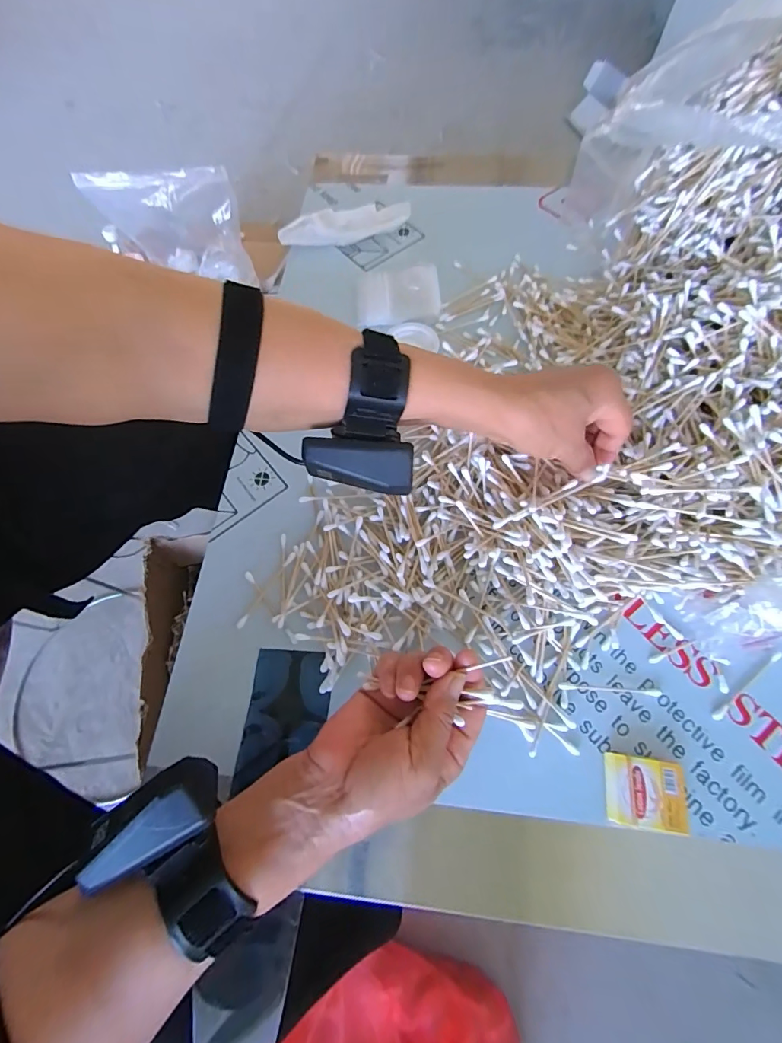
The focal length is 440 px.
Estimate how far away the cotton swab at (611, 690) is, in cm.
31.4
